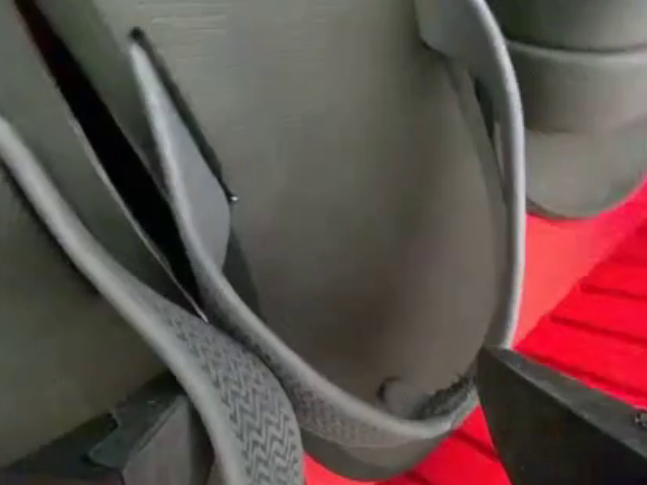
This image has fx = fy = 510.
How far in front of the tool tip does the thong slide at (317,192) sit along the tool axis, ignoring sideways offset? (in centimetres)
3.8 cm
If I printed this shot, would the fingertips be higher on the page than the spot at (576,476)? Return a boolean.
true
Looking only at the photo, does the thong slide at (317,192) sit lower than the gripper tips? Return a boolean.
false
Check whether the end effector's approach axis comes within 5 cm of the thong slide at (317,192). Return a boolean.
true
